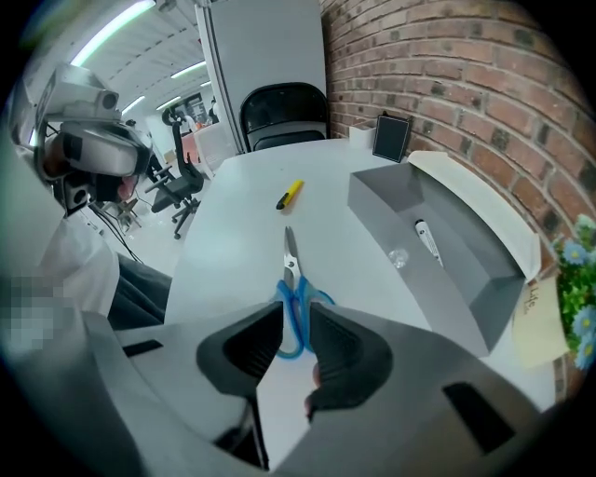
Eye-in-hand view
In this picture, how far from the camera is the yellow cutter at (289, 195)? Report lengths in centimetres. The yellow cutter at (289, 195) sits about 23.5 centimetres away.
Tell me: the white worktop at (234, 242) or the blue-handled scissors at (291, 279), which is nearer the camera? The blue-handled scissors.
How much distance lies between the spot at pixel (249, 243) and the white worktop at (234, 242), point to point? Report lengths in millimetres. About 25 millimetres apart.
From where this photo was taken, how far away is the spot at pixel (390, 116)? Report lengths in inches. About 10.2 inches.
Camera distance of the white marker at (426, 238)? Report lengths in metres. About 0.141 metres.
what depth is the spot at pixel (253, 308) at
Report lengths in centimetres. I'd estimate 8.6 centimetres.
